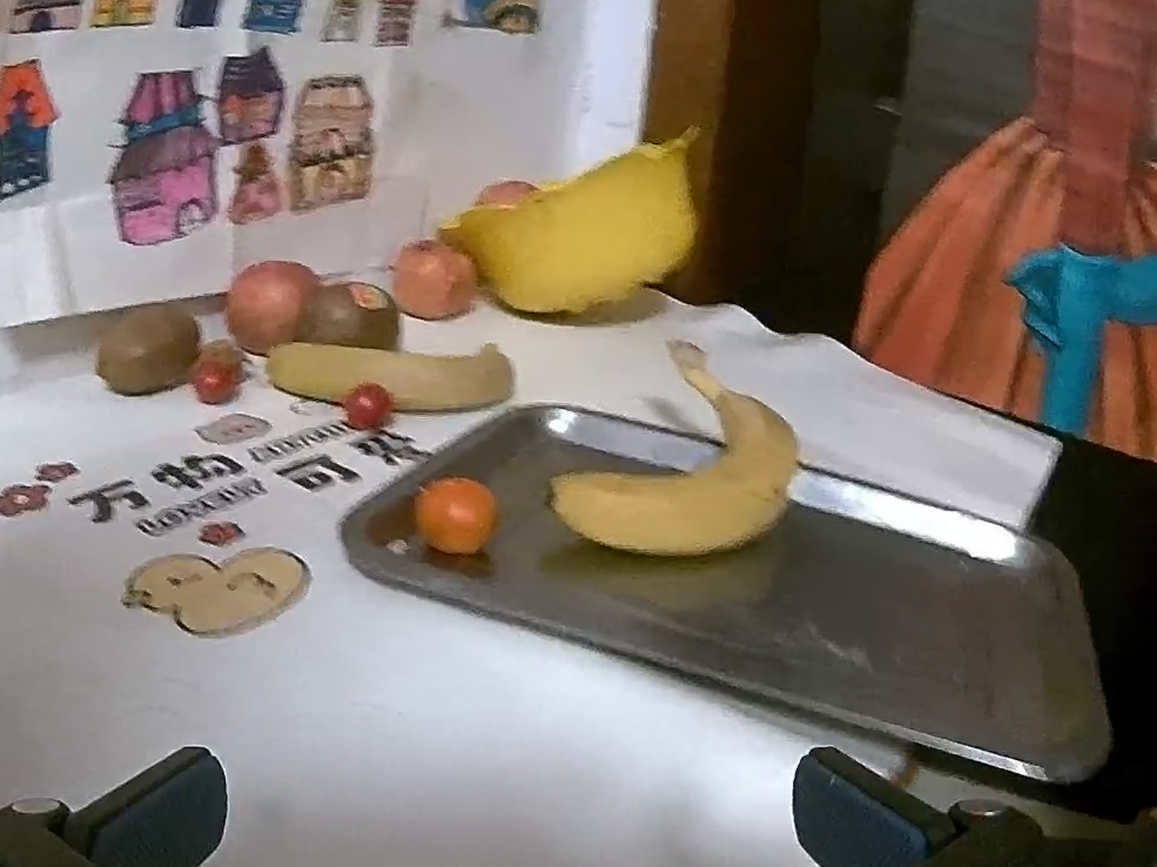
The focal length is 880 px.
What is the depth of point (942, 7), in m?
0.737
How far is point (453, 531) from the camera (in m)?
0.347
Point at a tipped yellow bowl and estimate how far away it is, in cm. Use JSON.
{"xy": [594, 241], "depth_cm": 60.1}
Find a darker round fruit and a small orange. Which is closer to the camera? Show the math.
Darker round fruit: at (356, 317), depth ≈ 51.0 cm
Small orange: at (456, 515), depth ≈ 34.6 cm
Comparison: 34.6 < 51.0
Closer: small orange
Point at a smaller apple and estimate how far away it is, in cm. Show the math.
Pixel: (436, 276)
Edge pixels: (391, 280), (477, 280)
Size in the image = 477 - 391 = 86 px
Actual size ≈ 6.4 cm
Depth = focal length · actual size / size in the image = 880 · 6.4 / 86 = 65.5 cm
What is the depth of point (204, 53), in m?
0.467
